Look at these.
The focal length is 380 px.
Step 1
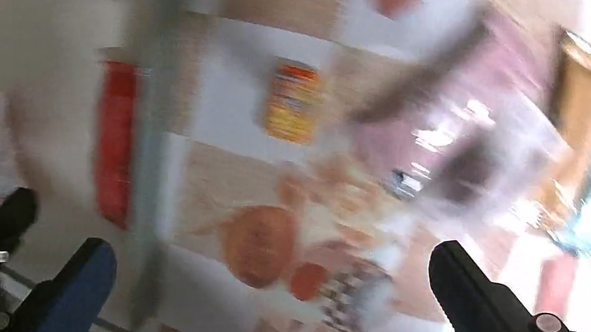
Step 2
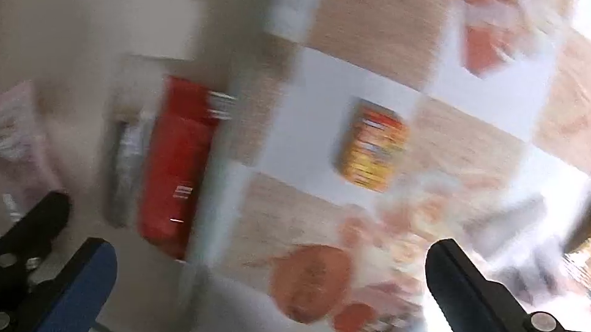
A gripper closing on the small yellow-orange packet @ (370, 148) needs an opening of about 2 cm.
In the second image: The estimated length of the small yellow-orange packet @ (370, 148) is 3 cm.
